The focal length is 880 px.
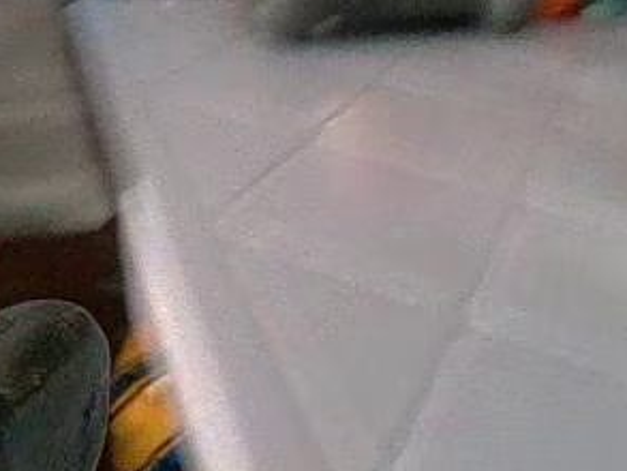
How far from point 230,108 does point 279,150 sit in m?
0.061

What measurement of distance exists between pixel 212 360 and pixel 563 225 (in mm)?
171

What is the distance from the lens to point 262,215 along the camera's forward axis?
0.348m

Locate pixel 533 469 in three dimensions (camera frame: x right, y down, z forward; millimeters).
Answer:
(58, 62, 224)

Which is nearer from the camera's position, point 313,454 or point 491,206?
point 313,454

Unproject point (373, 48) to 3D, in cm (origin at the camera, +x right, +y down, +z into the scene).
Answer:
(3.8, -11.9, 56.2)

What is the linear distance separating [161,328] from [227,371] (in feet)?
0.159

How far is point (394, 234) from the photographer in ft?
1.120

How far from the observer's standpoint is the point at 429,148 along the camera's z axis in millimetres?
422

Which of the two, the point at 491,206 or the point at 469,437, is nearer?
the point at 469,437

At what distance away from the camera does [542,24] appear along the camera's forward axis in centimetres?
64.5

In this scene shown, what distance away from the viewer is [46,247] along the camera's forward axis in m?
0.359

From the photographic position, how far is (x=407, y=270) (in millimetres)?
316

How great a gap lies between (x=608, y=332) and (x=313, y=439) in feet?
0.385

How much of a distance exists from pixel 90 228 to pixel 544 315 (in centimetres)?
18.5

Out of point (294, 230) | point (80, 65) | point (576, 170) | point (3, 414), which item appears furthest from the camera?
point (80, 65)

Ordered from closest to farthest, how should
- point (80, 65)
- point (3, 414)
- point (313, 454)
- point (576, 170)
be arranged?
point (3, 414) → point (313, 454) → point (576, 170) → point (80, 65)

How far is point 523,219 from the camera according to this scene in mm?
361

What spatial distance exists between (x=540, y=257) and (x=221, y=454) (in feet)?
0.522

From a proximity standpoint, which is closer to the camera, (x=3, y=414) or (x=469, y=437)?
(x=3, y=414)

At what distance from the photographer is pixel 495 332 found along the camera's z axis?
0.283 meters

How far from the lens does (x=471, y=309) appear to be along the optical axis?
0.966 ft

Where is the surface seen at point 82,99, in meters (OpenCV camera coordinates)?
(-0.117, -0.068, 0.447)
